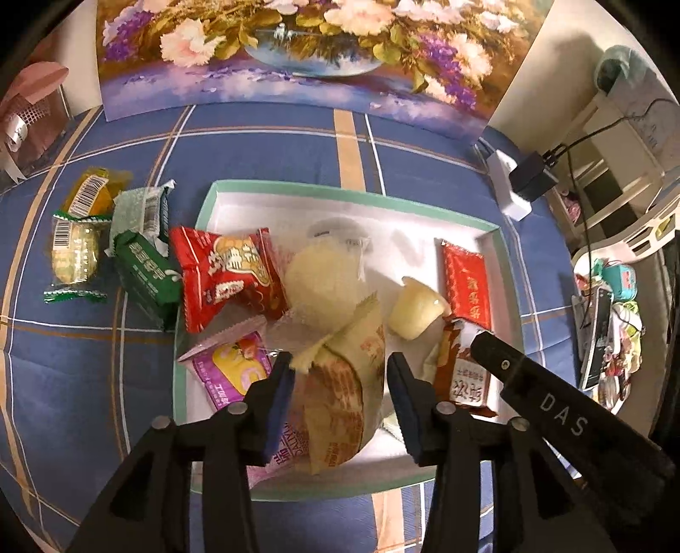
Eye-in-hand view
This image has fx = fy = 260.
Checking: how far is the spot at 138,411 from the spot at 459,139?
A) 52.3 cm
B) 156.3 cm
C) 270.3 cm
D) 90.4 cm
A
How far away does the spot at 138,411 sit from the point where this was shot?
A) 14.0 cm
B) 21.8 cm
A
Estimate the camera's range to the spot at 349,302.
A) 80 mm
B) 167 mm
B
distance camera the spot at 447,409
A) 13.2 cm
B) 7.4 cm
B
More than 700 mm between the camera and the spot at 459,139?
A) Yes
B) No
B
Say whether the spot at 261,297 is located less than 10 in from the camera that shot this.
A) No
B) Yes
B
